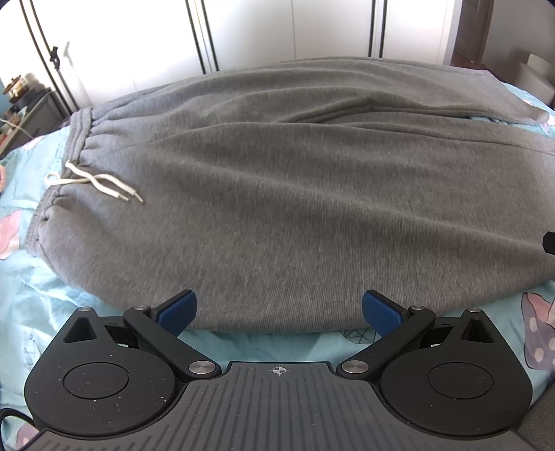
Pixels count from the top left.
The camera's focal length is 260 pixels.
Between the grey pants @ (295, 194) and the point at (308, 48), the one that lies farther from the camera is the point at (308, 48).
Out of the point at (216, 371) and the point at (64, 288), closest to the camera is the point at (216, 371).
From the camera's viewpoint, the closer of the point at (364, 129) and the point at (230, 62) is the point at (364, 129).
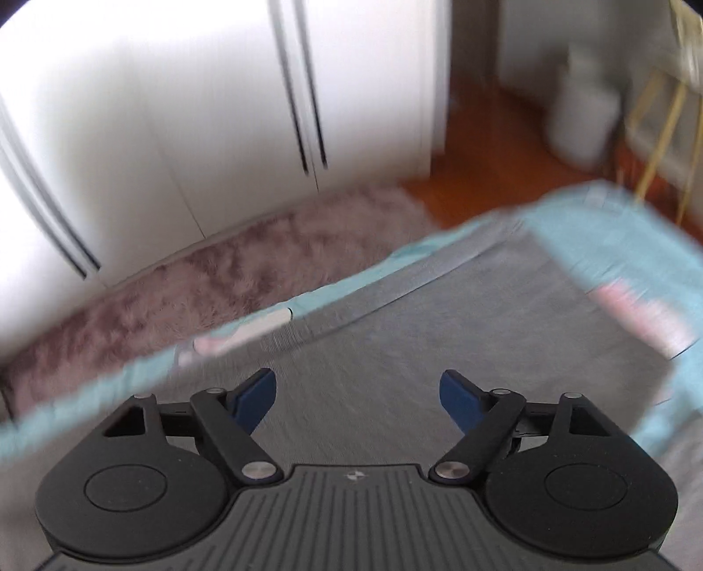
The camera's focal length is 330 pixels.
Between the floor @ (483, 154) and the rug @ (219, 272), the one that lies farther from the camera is the floor.
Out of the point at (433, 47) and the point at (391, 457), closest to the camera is the point at (391, 457).
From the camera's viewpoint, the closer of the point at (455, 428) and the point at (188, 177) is the point at (455, 428).
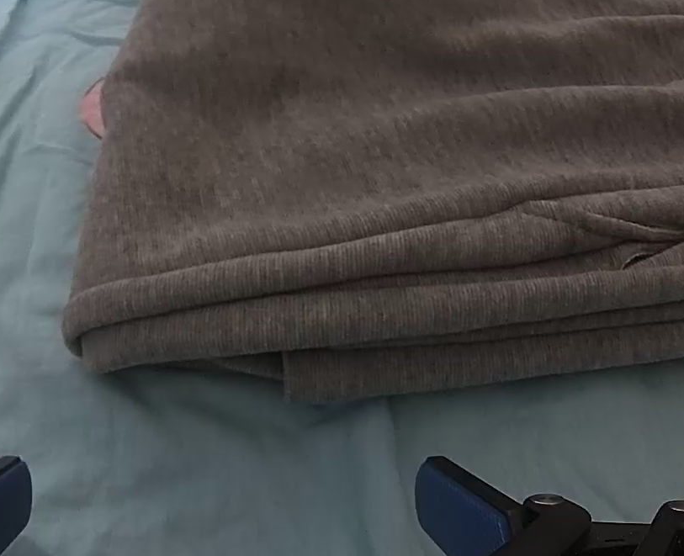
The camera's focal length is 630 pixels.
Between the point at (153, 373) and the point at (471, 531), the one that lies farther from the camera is the point at (153, 373).
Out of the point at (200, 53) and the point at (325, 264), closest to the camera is the point at (325, 264).
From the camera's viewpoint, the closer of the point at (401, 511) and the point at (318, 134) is the point at (401, 511).
